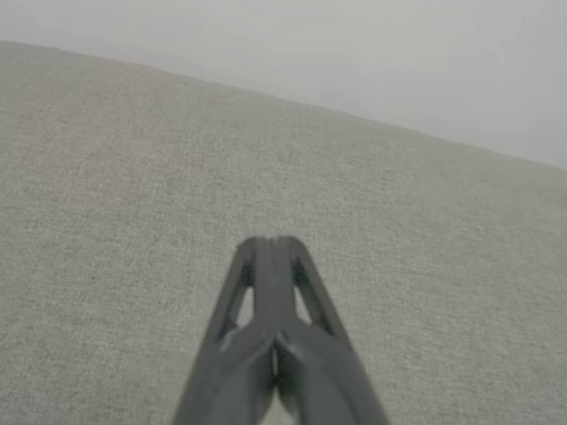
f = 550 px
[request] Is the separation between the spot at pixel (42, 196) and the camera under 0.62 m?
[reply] yes
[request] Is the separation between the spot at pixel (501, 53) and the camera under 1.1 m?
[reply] yes
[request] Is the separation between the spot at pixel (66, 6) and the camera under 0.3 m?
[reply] no
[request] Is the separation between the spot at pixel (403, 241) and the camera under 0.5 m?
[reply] yes
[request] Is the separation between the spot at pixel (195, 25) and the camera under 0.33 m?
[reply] no
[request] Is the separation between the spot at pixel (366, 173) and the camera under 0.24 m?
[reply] no
